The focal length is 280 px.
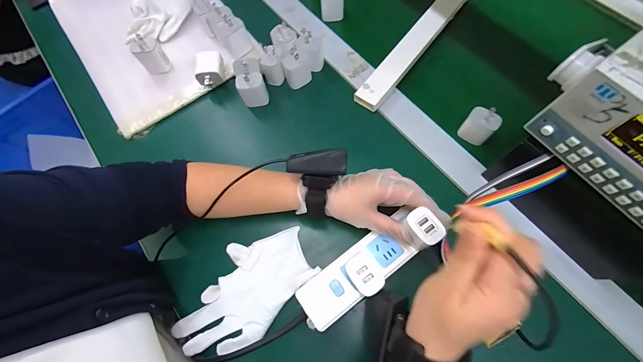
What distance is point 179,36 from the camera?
0.512m

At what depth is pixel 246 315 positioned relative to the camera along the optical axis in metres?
0.344

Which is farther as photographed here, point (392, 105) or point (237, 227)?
point (392, 105)

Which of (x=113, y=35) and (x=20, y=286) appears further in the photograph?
(x=113, y=35)

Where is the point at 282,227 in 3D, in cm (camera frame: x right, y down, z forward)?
(-5.4, 6.6, 39.0)

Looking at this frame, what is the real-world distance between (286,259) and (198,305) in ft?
0.410

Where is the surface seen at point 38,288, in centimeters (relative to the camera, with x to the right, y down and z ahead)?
(-19.9, 7.6, 19.6)

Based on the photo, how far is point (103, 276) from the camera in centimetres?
25.6

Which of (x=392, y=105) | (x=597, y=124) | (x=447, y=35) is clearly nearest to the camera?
(x=597, y=124)

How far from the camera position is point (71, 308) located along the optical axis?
207 millimetres

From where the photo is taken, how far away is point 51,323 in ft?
0.633

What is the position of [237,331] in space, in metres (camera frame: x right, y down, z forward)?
(-0.103, 0.184, 0.342)

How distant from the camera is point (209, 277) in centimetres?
36.7

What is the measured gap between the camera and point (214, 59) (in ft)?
1.504

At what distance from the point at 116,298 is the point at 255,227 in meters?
0.172

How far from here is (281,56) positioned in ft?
1.448

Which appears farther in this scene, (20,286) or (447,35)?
(447,35)

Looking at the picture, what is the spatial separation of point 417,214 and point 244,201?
0.210m

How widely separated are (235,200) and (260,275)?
10.3cm

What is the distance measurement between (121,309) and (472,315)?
0.285 meters

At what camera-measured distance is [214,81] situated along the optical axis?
0.459 metres

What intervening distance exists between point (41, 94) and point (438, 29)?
36.85 inches

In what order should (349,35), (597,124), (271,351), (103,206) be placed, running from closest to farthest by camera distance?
(597,124)
(103,206)
(271,351)
(349,35)
